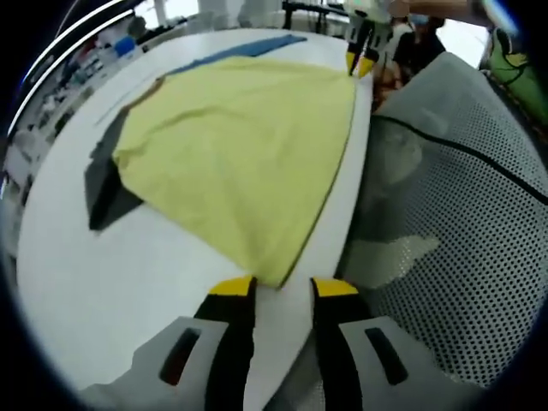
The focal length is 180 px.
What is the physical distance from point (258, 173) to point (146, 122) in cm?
22.6

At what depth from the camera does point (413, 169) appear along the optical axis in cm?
13.3

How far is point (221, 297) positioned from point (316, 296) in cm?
5.1

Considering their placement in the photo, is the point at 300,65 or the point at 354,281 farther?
the point at 300,65

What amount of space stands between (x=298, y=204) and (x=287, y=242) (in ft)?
0.117

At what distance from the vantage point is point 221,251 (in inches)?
5.46

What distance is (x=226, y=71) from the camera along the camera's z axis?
279mm

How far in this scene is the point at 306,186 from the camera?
0.548 feet

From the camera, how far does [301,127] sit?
0.201m

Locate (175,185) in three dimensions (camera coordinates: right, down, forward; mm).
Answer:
(-108, -17, 163)

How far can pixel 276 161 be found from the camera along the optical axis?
17.8 centimetres

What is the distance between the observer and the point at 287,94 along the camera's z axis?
233 millimetres

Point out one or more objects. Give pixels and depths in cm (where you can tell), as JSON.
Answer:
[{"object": "yellow garment", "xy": [249, 153], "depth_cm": 18.1}, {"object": "black cable", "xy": [482, 157]}]

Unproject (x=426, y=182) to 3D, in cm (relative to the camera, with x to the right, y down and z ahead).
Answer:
(12.0, -1.6, 11.4)

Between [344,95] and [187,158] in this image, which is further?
[344,95]

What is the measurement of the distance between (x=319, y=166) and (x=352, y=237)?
0.249 ft

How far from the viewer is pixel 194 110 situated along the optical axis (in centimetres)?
21.5
